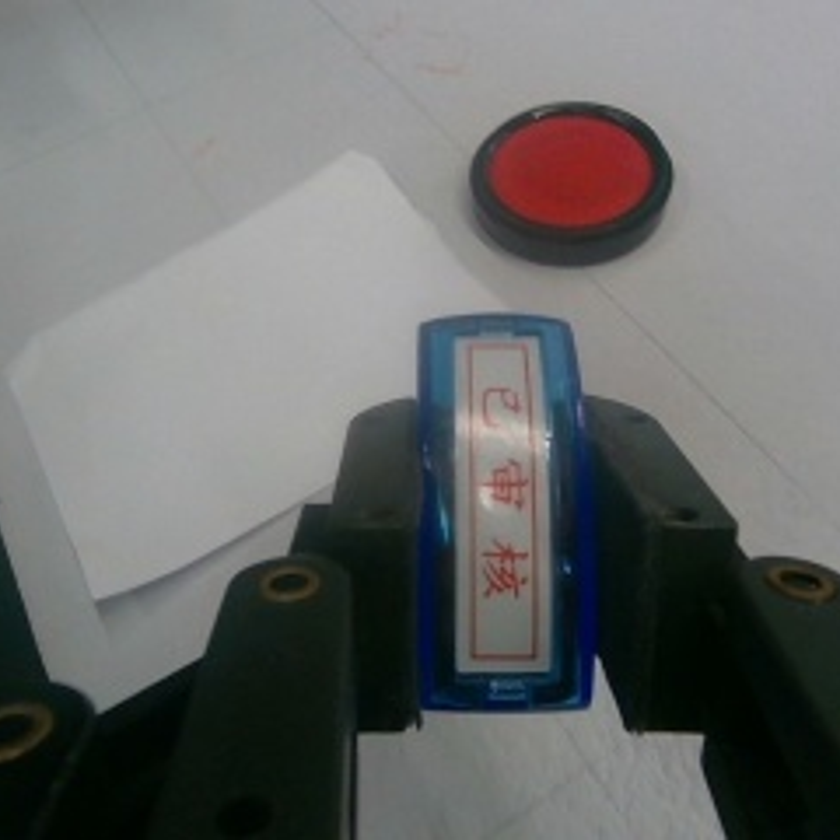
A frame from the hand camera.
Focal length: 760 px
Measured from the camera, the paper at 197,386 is 0.25 meters away.
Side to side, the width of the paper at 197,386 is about 0.15 meters.
